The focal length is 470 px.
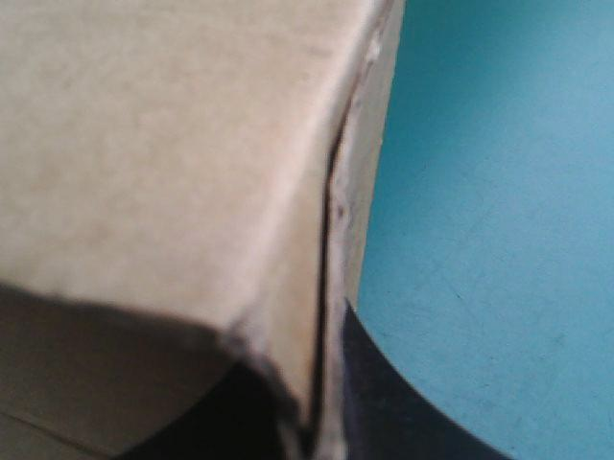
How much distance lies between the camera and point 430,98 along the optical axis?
0.331 meters

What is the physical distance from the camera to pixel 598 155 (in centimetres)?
29.7

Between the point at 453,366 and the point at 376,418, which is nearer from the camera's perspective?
the point at 376,418

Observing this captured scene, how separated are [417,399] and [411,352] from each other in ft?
0.530

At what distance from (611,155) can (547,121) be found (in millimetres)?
43

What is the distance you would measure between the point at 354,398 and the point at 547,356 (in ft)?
0.620

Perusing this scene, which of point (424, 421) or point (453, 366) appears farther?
point (453, 366)

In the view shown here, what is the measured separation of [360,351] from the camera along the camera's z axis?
9.2 cm

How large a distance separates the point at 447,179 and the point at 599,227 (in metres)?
0.085

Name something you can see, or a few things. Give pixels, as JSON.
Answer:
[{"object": "cover", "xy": [182, 144]}]

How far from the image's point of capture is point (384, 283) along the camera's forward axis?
25.1 centimetres

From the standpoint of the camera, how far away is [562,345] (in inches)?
9.04

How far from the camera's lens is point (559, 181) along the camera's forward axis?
286 millimetres

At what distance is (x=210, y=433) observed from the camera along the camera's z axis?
0.212 feet

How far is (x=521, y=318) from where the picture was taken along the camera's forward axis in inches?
9.36

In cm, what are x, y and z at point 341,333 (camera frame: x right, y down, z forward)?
(0.7, 2.6, 9.8)

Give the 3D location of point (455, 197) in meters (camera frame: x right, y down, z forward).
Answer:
(0.088, -0.006, 0.282)
